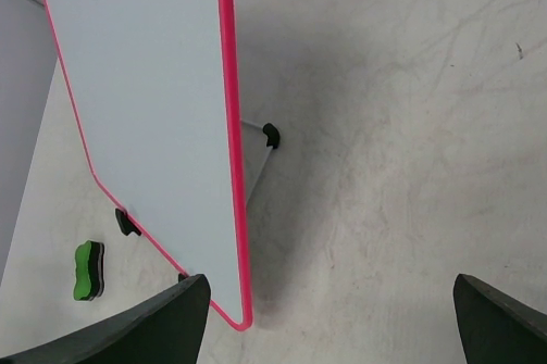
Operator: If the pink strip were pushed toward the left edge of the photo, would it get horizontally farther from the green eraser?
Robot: no
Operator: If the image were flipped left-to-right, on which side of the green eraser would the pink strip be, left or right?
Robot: left
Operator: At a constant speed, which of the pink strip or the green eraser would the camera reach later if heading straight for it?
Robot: the green eraser
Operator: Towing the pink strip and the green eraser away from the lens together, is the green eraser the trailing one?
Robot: no
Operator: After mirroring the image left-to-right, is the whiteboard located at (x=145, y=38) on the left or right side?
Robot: right
